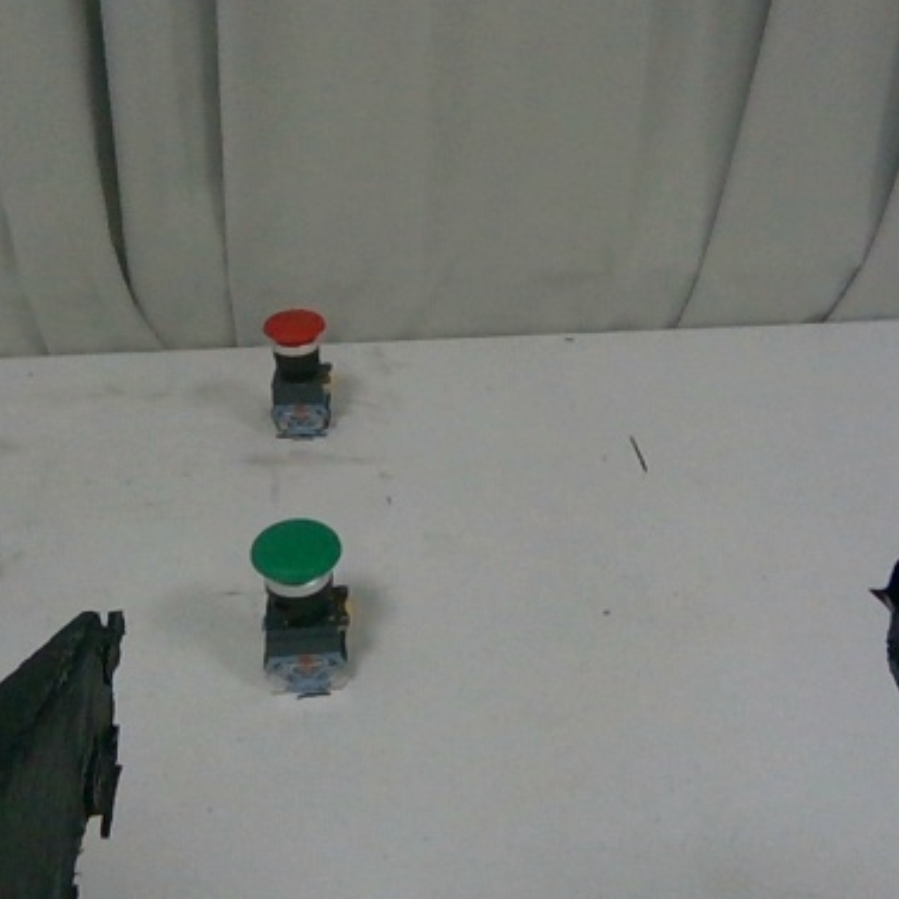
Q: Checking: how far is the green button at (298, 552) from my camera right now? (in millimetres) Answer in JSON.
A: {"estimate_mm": 395}
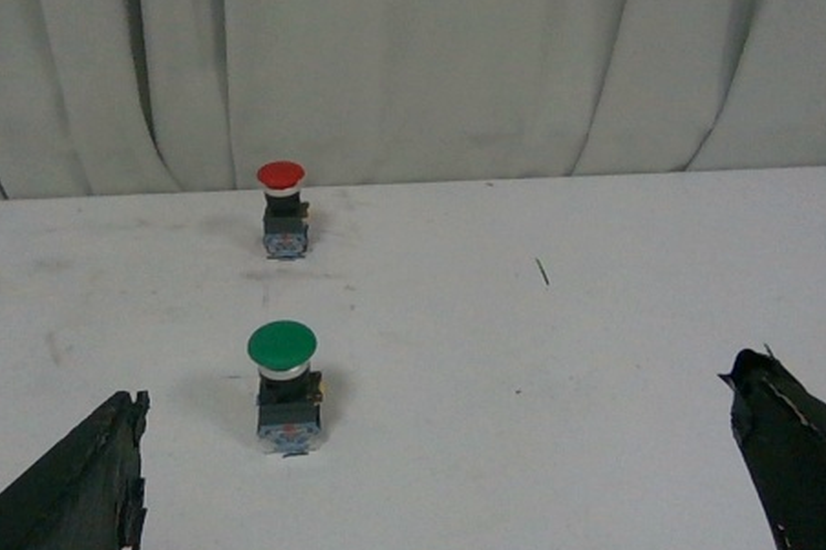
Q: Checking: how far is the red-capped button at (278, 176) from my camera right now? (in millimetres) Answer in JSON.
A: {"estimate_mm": 577}
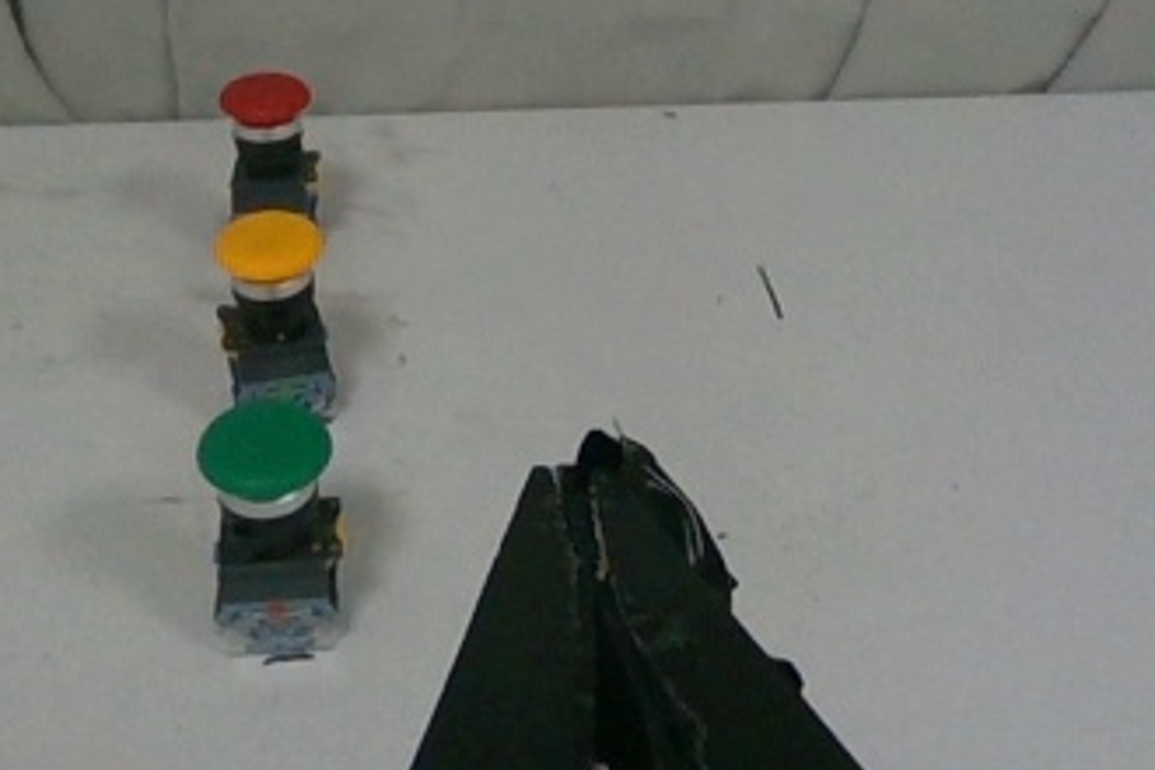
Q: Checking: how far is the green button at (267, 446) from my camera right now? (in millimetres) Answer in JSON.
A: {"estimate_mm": 391}
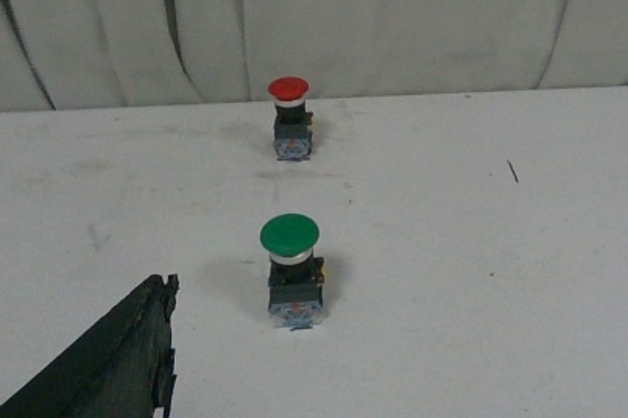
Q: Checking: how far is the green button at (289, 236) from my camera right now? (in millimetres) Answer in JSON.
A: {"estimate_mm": 394}
